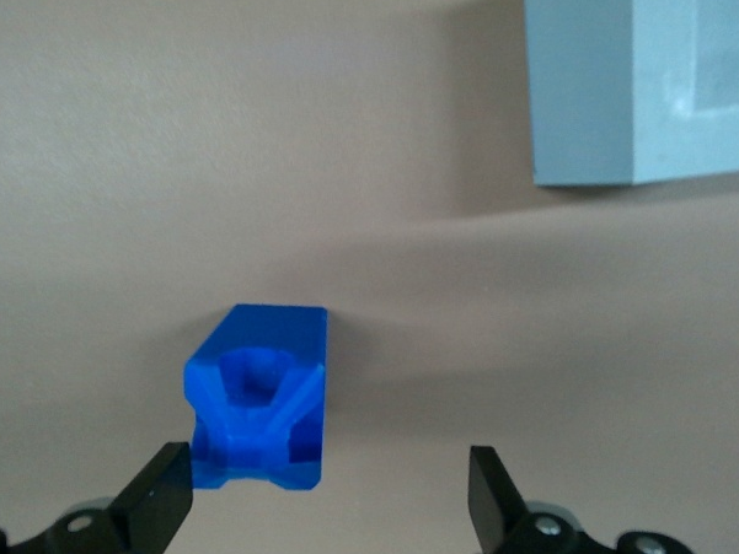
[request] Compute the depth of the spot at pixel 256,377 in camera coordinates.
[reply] 15.9 cm.
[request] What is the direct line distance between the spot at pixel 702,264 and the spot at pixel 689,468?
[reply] 11.8 cm.
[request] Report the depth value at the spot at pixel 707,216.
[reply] 24.0 cm.
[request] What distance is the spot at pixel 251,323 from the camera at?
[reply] 19.3 cm.
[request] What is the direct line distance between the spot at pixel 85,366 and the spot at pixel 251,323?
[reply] 9.9 cm.
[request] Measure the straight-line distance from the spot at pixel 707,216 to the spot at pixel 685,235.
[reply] 1.4 cm.
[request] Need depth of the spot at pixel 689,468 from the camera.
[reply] 26.5 cm.
